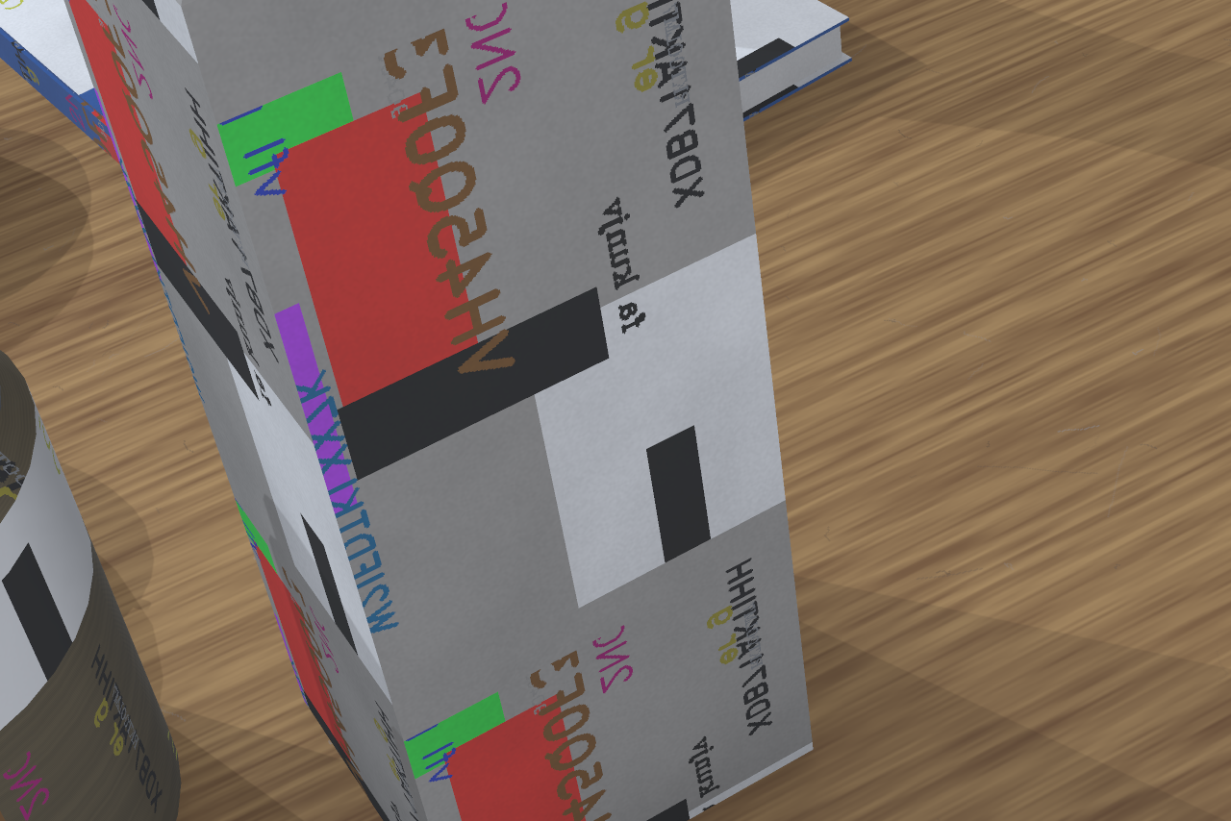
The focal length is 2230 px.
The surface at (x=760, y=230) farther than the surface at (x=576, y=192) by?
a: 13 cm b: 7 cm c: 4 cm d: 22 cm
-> d
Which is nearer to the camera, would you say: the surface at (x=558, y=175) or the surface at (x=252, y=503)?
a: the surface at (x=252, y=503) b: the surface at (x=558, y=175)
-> b
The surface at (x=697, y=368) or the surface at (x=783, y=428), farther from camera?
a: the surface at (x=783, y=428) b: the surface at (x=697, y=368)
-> a
